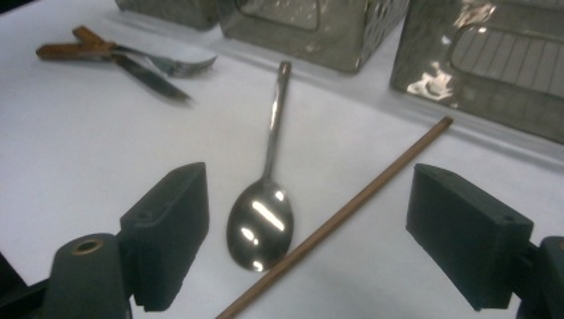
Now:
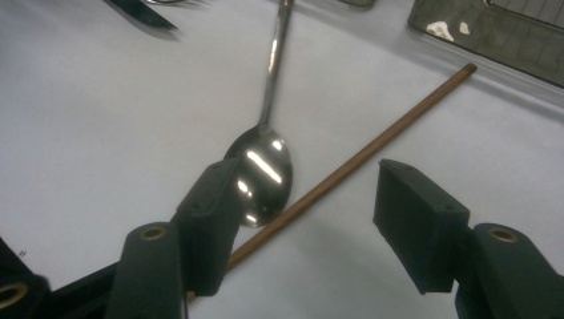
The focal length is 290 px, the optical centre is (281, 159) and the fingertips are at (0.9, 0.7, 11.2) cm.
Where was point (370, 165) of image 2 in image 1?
[366, 208]
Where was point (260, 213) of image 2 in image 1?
[265, 259]
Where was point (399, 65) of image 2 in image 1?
[385, 120]
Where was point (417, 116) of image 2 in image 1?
[404, 164]
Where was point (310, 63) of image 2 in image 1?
[306, 122]
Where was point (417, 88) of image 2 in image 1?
[402, 139]
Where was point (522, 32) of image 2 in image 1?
[489, 89]
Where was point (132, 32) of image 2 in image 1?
[151, 102]
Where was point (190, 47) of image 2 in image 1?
[202, 113]
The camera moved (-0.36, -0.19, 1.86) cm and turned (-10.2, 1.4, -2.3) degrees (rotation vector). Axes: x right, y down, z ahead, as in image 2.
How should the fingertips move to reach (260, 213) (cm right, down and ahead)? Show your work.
In image 1: (265, 259)
Lens distortion: small, but the point shifts too little to triangulate reliably
Depth ≈ 13.9 cm
Right of the camera = (x - centre x) × depth / focal length = (260 - 281) × 13.9 / 290 = -1.0 cm
Down from the camera = (y - centre y) × depth / focal length = (213 - 159) × 13.9 / 290 = 2.6 cm
From the fingertips = (right, down, depth) - fingertips = (-1.0, 2.6, 13.9) - (0.9, 0.7, 11.2) = (-1.9, 1.9, 2.7) cm
Between the fingers? no
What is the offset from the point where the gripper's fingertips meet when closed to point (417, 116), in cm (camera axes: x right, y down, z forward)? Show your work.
In image 1: (404, 164)
Lens distortion: small
Corrected for the turn = (404, 164) rotated by (10.2, -1.4, 2.3) degrees = (398, 117)
Shift in x = 398 - 417 = -19 px
Pixels from centre = 398 - 281 = 117 px
Depth = (focal length × move right - pixels from centre × move ahead) / shift = (290 × (-0.36) - 117 × 1.86) / (-19) = (-104.4 - 217.62) / (-19) = -322.02 / (-19) = 16.9 cm
Right of the camera = (x - centre x) × depth / focal length = (417 - 281) × 16.9 / 290 = 7.9 cm
Down from the camera = (y - centre y) × depth / focal length = (116 - 159) × 16.9 / 290 = -2.5 cm
From the fingertips = (right, down, depth) - fingertips = (7.9, -2.5, 16.9) - (0.9, 0.7, 11.2) = (7.0, -3.2, 5.7) cm
Between the fingers? no
